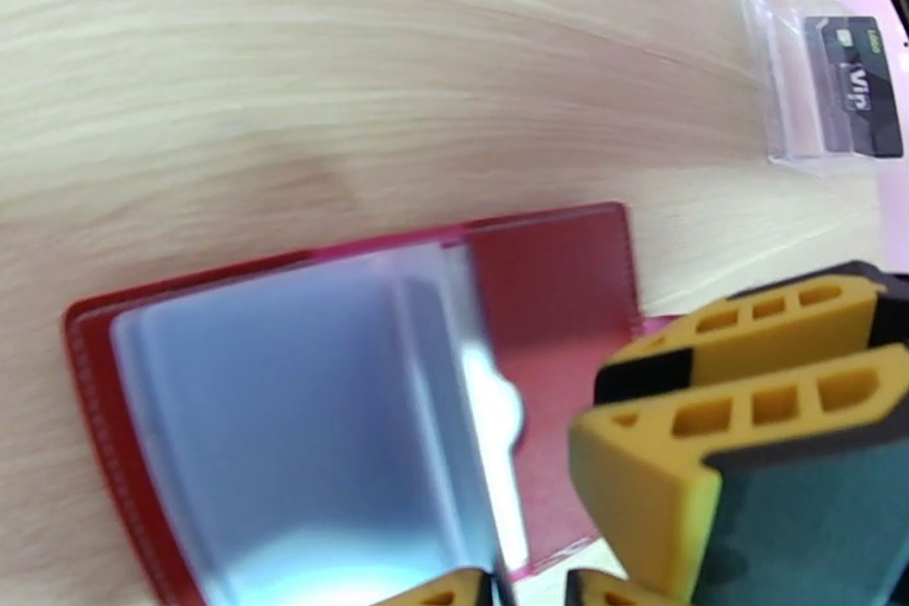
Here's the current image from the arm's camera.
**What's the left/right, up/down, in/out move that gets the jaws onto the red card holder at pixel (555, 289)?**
right 0.008m, then up 0.020m, then forward 0.085m

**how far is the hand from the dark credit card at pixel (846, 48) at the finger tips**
around 0.327m

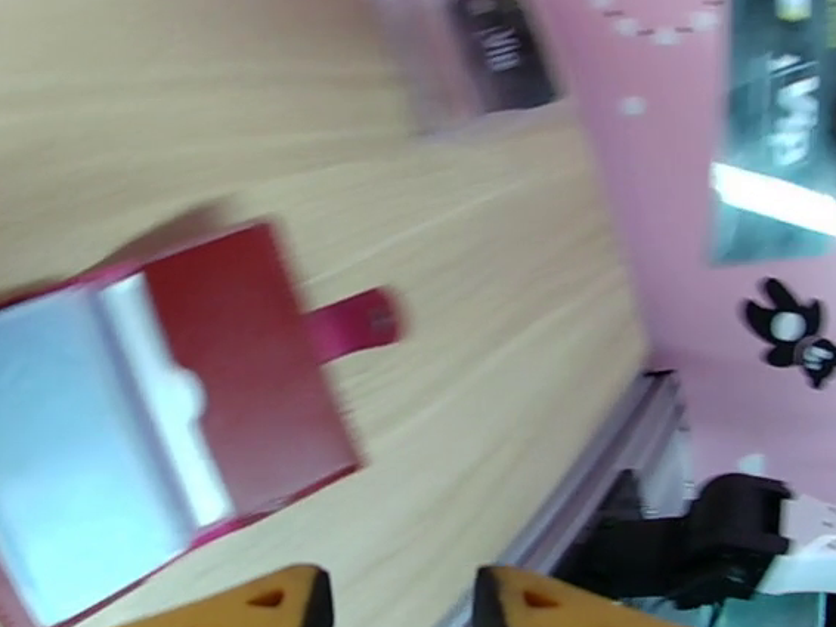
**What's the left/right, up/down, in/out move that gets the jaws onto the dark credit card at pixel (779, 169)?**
right 0.105m, then up 0.045m, then forward 0.085m

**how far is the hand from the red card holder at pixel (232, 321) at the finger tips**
around 0.145m

